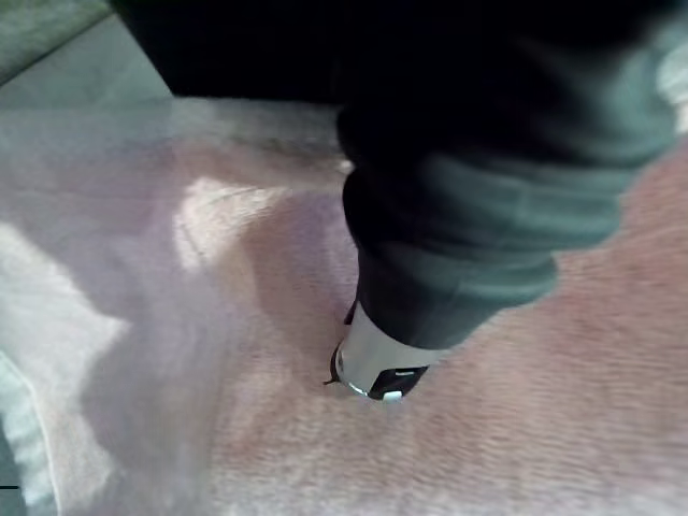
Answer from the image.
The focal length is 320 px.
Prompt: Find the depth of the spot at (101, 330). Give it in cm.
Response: I'd estimate 19.0 cm.

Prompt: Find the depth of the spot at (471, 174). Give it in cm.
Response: I'd estimate 6.8 cm.

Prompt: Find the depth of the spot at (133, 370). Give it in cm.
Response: I'd estimate 18.5 cm.

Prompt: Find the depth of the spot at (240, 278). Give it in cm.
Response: I'd estimate 17.4 cm.

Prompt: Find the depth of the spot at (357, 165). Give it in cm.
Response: I'd estimate 8.0 cm.

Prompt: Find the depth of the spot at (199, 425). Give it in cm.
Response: I'd estimate 19.2 cm.

